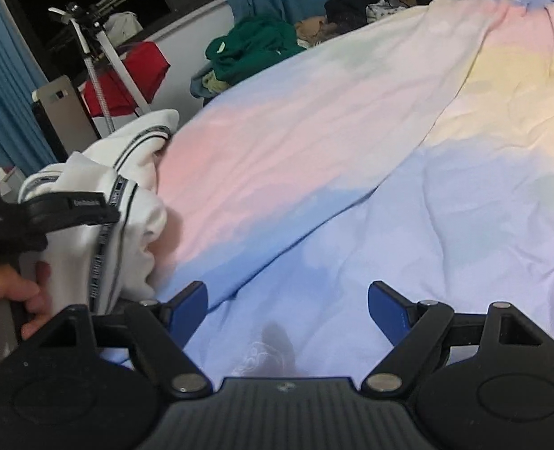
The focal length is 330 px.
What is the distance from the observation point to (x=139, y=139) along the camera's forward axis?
501 mm

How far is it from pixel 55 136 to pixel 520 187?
1.157 meters

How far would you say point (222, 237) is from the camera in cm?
31.7

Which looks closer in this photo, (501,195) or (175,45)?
(501,195)

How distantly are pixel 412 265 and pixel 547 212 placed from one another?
0.114 metres

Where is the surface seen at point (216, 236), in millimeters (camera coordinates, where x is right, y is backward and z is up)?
(-59, -323, -11)

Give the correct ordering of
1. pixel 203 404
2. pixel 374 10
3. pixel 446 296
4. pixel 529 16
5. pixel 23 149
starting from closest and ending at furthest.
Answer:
pixel 203 404, pixel 446 296, pixel 529 16, pixel 374 10, pixel 23 149

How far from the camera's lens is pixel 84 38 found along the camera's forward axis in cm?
92.2

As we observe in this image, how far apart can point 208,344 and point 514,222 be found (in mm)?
240

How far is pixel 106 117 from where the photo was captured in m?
1.039

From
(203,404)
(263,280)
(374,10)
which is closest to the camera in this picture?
(203,404)

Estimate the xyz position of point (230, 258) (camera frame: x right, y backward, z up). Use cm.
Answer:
(-4.1, -29.1, -2.9)

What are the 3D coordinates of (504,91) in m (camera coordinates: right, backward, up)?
(0.259, -0.294, 0.152)

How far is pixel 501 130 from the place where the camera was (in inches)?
10.19

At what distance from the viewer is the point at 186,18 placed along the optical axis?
1419 millimetres

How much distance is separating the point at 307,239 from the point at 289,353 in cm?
9.8

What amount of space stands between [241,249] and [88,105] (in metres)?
1.274

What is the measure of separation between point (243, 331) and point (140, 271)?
13.6cm

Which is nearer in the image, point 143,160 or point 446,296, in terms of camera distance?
point 446,296

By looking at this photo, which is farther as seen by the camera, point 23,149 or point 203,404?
point 23,149

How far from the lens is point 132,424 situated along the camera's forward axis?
4.8 centimetres

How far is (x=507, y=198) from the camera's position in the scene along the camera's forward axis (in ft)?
0.687

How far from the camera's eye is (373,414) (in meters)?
0.052
